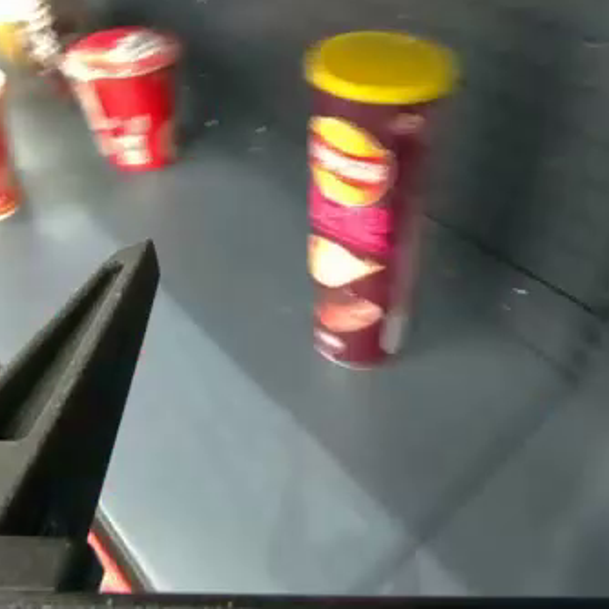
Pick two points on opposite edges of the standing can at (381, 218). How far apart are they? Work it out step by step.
Real size ≈ 22.0 cm
Edge pixels: (381, 31), (381, 361)
Size in pixels = 361 - 31 = 330 px
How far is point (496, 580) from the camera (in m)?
0.33
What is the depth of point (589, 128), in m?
0.35
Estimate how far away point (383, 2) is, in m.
0.41
